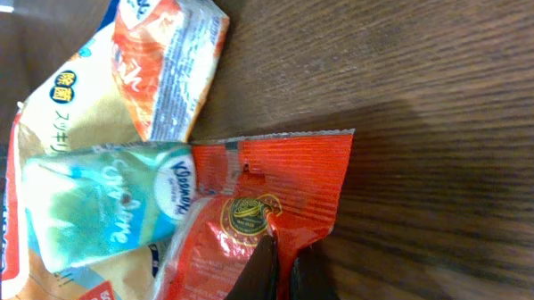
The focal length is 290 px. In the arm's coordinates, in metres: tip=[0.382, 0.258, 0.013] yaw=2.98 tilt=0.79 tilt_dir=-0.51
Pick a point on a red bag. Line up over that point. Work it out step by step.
Red bag: at (270, 177)
Where the gripper would land: (323, 227)
Offset right in the picture ≈ -0.017 m
Offset up in the picture ≈ 0.018 m
Picture right, in the arm's axes = (cos(yaw), sin(yaw)) = (cos(2.98), sin(2.98)) = (-0.987, 0.161)
Picture up, in the arm's axes = (-sin(yaw), cos(yaw)) = (-0.161, -0.987)
Move = offset right × picture right + offset up × picture up = -0.017 × (-0.987, 0.161) + 0.018 × (-0.161, -0.987) = (0.014, -0.021) m
Target = tip + move = (0.382, 0.258) + (0.014, -0.021) = (0.396, 0.237) m
Distance to move = √(0.014² + (-0.021)²) = 0.025 m
Already lined up (within 0.02 m)? 0.025 ≥ 0.02, so no
